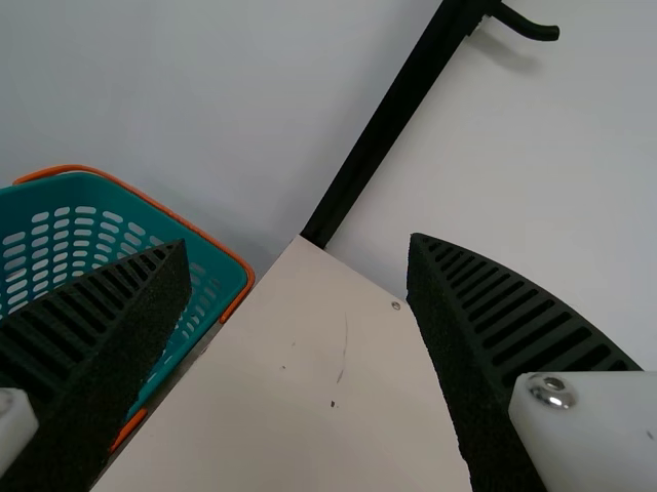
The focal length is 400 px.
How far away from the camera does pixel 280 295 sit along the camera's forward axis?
0.461 m

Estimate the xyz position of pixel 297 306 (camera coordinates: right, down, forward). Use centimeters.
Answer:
(-3.6, 7.8, 46.2)

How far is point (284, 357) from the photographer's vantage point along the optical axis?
1.317 ft

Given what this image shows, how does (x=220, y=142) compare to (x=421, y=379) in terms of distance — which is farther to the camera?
(x=220, y=142)

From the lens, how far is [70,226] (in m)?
0.532

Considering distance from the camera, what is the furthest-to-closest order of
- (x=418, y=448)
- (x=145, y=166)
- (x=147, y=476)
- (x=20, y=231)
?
(x=145, y=166)
(x=20, y=231)
(x=418, y=448)
(x=147, y=476)

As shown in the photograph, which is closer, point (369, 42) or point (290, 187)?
point (369, 42)

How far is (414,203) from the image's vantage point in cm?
58.4

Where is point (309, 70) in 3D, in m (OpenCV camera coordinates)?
(-0.025, -0.227, 0.534)

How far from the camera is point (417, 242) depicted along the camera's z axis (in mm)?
124

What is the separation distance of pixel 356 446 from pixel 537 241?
38.4cm

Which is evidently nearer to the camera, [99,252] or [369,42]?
[369,42]

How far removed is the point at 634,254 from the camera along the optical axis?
0.539m

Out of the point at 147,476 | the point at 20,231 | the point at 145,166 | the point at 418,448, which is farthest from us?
the point at 145,166

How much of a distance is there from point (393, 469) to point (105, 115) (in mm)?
655

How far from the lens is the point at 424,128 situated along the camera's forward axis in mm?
538

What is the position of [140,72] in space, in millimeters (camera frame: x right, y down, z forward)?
(-283, -252, 597)

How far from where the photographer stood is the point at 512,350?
0.082 m

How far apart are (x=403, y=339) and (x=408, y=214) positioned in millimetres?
184

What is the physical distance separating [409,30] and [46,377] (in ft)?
1.704

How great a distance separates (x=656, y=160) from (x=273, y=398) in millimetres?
530

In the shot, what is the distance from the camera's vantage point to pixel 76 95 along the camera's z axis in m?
0.641

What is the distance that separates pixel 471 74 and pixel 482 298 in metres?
0.481
